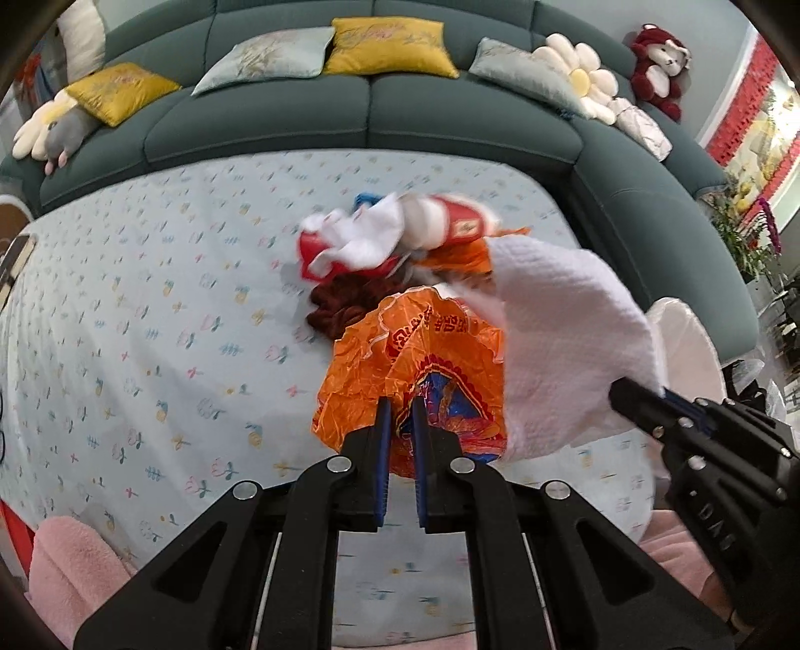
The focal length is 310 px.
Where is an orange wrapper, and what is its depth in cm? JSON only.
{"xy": [429, 370], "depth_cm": 13.6}
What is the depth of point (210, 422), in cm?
20.8
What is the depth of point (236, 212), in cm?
32.3
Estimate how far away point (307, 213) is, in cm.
33.3
